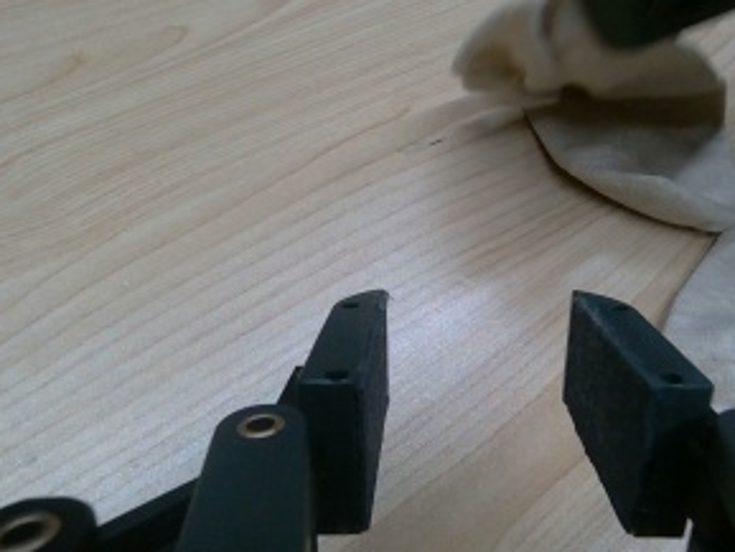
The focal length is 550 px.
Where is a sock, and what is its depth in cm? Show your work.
Location: (624, 108)
Opposite edges: (464, 44), (731, 158)
Size in pixels = √((731 - 464)² + (158 - 44)²) = 290 px
Real size ≈ 11.4 cm
Depth = focal length × real size / size in pixels = 550 × 11.4 / 290 = 21.6 cm
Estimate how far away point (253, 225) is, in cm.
17.9
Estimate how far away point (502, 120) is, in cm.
21.8
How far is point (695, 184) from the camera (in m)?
0.21
